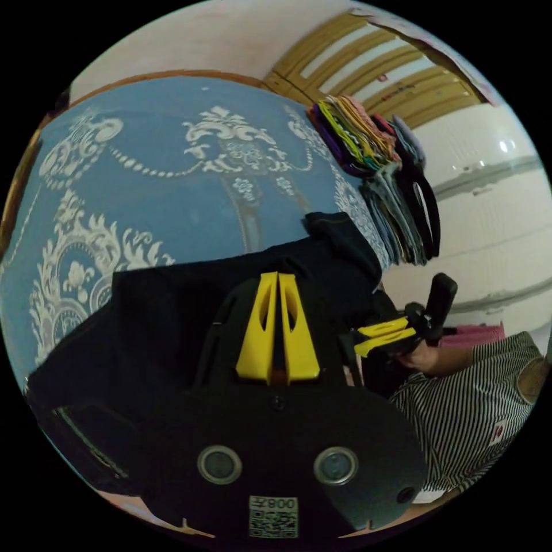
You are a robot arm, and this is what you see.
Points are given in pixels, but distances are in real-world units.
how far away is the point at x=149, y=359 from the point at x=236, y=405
15.3 centimeters
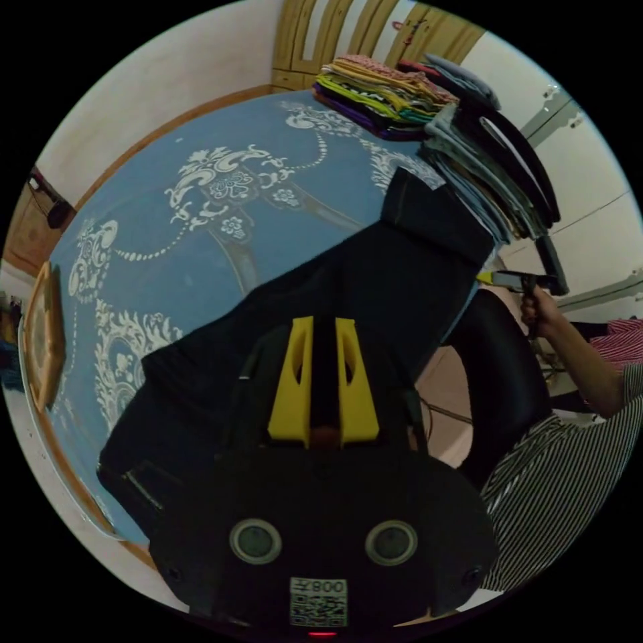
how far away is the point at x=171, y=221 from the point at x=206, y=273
14.4 centimeters
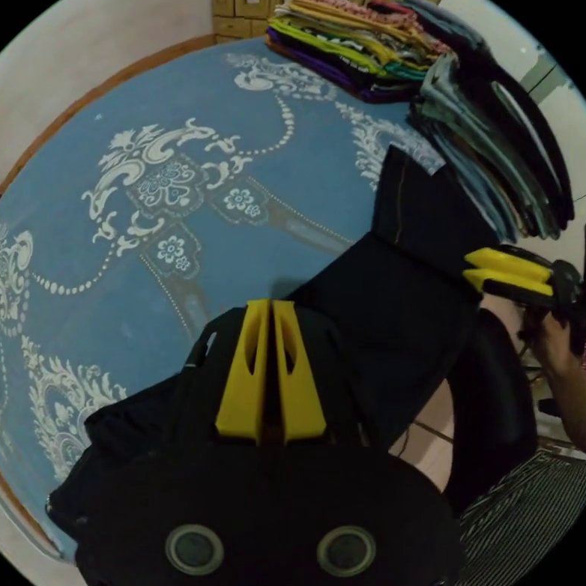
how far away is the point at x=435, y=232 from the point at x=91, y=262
46.8 centimeters
